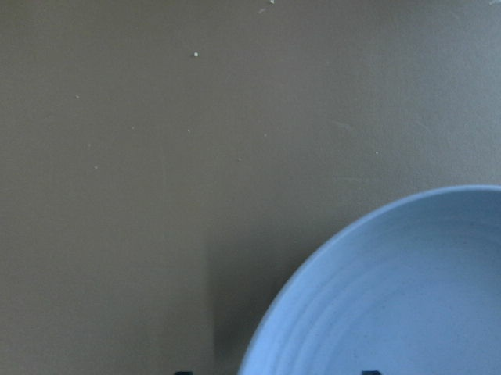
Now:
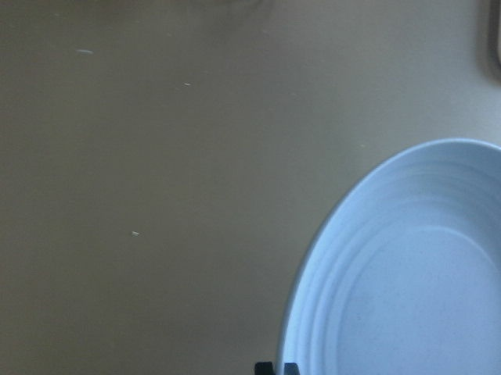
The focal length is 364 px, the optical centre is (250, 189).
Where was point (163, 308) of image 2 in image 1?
out of view
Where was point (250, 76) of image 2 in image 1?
out of view
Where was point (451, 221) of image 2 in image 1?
out of view
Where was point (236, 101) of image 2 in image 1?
out of view
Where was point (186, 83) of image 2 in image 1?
out of view
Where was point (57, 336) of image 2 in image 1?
out of view
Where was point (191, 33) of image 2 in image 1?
out of view
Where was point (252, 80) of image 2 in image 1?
out of view
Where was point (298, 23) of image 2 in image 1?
out of view
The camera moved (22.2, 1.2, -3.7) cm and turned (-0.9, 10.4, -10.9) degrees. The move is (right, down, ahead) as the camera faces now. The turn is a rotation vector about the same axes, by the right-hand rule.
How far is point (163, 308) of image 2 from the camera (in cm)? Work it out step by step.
In image 1: out of view, so can't triangulate
Estimated depth ≈ 27.1 cm
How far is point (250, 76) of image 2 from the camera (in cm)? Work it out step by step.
In image 1: out of view, so can't triangulate
Estimated depth ≈ 29.6 cm
